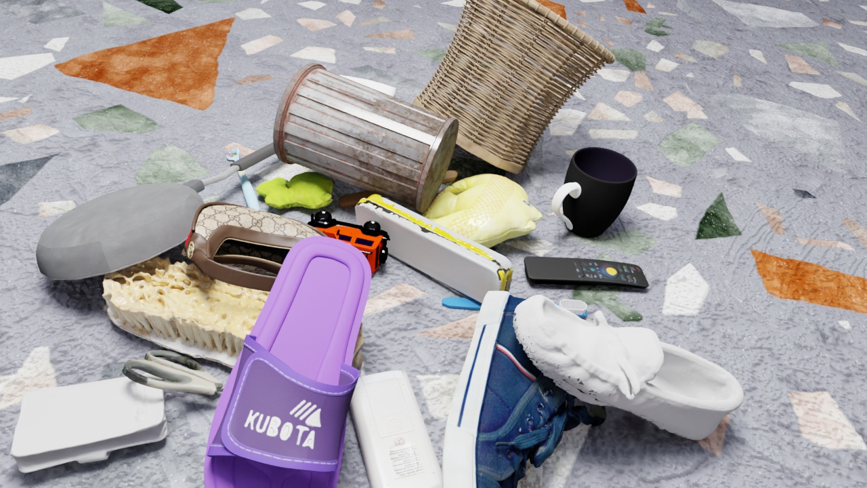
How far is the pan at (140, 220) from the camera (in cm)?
73.6
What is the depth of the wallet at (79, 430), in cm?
53.6
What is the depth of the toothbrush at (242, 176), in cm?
82.5
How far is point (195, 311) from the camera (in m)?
0.587
